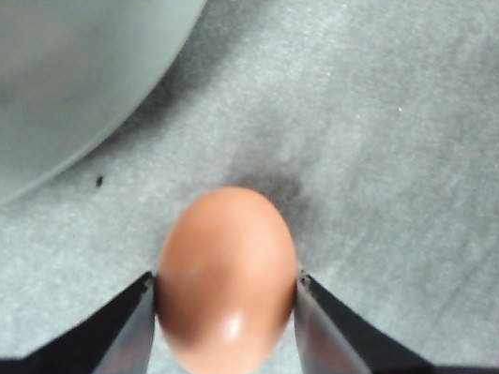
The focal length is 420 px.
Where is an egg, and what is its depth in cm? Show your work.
Position in the image: (228, 268)
Edges: (156, 273), (294, 294)
Span in the image = sqrt((294 - 156)^2 + (294 - 273)^2) = 140 px
True span: about 4.0 cm
Depth = focal length * true span / span in the image = 420 * 4.0 / 140 = 12.0 cm
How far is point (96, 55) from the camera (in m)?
0.14
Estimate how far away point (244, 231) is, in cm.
11.9
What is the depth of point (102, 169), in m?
0.16
